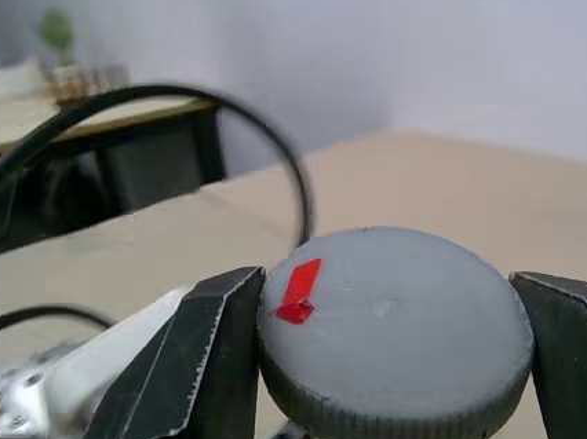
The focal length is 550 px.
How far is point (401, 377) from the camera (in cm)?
8.1
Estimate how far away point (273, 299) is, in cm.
9.6
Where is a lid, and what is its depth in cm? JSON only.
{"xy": [393, 336], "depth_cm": 8.8}
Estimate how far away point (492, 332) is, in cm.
8.9
